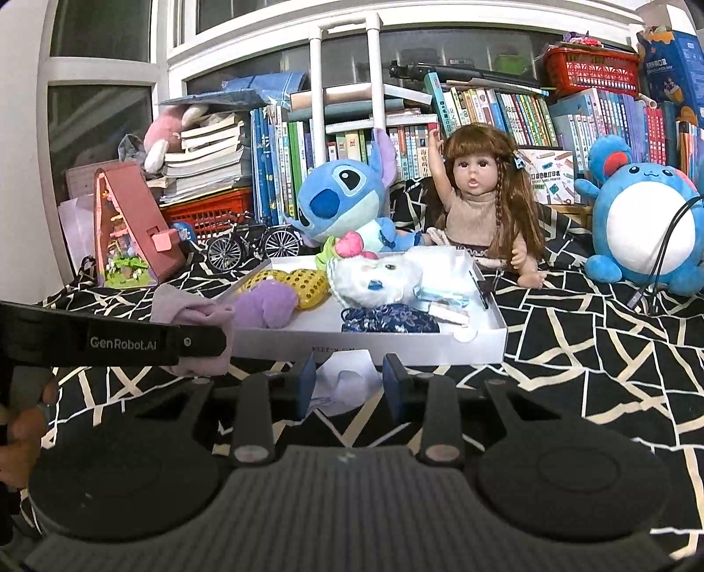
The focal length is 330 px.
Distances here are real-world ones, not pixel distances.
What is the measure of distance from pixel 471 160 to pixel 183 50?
886 millimetres

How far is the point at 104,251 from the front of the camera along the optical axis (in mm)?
541

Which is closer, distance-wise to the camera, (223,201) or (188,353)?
(188,353)

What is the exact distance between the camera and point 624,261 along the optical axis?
33.9 centimetres

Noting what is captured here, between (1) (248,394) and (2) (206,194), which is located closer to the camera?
(1) (248,394)

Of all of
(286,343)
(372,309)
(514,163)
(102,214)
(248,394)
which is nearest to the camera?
(248,394)

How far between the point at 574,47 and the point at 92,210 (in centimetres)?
110.4

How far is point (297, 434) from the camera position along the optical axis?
21.0 cm

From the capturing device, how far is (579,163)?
1.508 feet

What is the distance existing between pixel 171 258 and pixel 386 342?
1.699ft

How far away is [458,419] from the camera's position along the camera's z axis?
0.07 m

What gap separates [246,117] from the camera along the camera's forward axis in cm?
58.9

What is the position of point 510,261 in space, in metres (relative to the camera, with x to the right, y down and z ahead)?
(0.233, -0.029, 0.429)

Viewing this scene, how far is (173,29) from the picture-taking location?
67.9 centimetres

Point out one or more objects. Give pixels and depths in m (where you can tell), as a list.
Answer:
- thin white cloth [348, 383]
- black-and-white patterned sheet [594, 335]: 0.266 m

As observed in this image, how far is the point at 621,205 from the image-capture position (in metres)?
0.33

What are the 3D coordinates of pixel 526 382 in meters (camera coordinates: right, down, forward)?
(0.144, 0.081, 0.228)

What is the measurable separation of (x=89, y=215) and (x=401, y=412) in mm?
819
